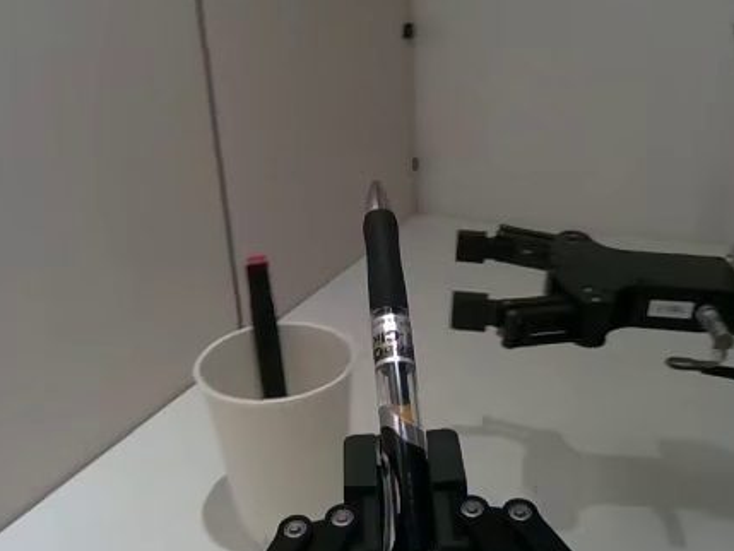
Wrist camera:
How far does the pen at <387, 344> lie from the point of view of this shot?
The pen at <387, 344> is at a depth of 17.7 centimeters.
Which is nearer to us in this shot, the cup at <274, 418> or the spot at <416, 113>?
Of the cup at <274, 418> and the spot at <416, 113>, the lower depth value goes to the cup at <274, 418>.
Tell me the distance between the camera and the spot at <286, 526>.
The z-distance from the camera to the spot at <286, 526> is 14.9 centimeters.
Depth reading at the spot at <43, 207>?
In camera coordinates, the spot at <43, 207> has a depth of 41.8 centimeters.
